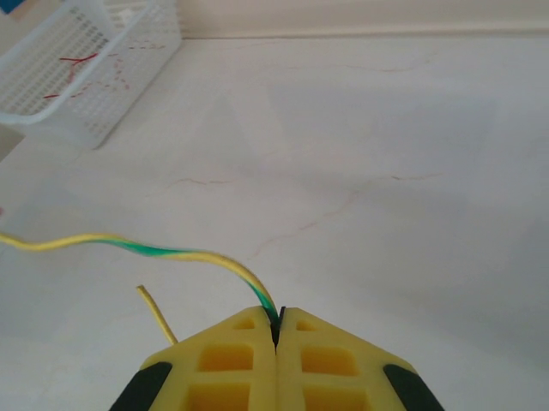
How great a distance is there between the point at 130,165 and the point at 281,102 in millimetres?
231

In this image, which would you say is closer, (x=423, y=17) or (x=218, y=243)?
(x=218, y=243)

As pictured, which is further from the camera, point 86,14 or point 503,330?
point 86,14

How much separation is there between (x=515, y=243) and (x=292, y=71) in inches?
13.89

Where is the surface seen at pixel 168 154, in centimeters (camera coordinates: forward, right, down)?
(46.7, -14.4, -7.1)

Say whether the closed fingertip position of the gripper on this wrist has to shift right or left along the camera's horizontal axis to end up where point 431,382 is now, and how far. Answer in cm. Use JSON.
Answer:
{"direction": "right", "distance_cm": 11.4}

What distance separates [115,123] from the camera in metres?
0.532

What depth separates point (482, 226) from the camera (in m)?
0.289

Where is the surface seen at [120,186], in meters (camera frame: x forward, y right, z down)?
(0.461, -0.209, -0.027)

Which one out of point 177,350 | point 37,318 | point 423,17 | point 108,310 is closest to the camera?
point 177,350

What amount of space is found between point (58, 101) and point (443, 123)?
0.461 metres

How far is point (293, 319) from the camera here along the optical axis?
0.083 m

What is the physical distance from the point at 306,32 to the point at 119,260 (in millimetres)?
441

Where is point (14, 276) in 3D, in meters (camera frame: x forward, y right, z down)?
(0.428, -0.332, 0.091)

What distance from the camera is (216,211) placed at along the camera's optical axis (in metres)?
0.387

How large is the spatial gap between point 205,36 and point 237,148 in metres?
0.318

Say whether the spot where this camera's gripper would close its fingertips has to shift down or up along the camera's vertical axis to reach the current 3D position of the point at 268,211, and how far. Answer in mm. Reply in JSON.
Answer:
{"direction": "up", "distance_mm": 28}

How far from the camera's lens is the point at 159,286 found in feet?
1.163

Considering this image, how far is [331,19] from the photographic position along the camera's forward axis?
0.509m

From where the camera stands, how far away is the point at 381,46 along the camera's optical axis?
0.458 metres

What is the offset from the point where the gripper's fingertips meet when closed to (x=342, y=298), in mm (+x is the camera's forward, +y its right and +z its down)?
(198, 59, 47)

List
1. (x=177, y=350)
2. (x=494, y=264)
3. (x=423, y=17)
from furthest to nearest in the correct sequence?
(x=423, y=17), (x=494, y=264), (x=177, y=350)

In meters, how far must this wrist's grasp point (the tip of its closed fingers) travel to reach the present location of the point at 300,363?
0.029

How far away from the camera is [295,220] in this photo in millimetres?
349

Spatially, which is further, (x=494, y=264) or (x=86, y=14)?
(x=86, y=14)

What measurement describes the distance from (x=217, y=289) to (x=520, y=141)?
0.327 metres

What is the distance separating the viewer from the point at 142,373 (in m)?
0.061
